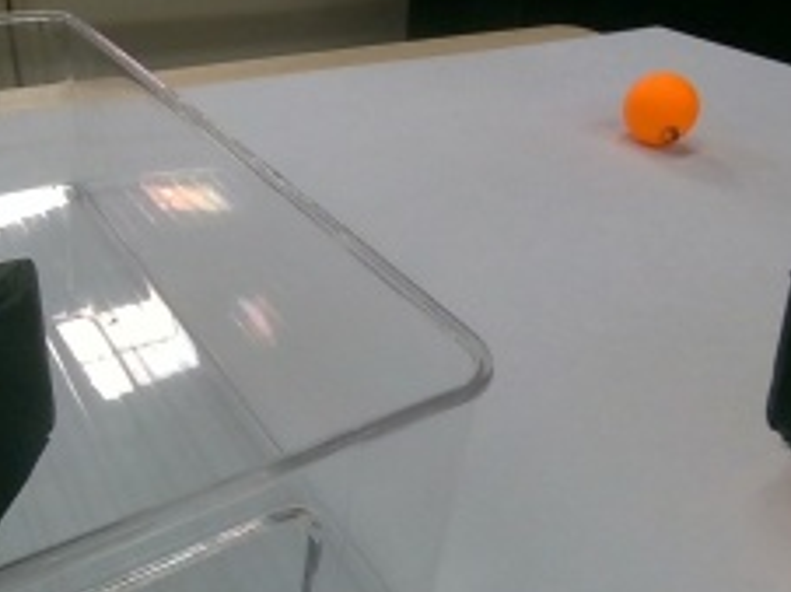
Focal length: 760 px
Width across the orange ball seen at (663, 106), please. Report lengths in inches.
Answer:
1.6 in
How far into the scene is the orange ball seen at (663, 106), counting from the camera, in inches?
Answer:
16.3 in
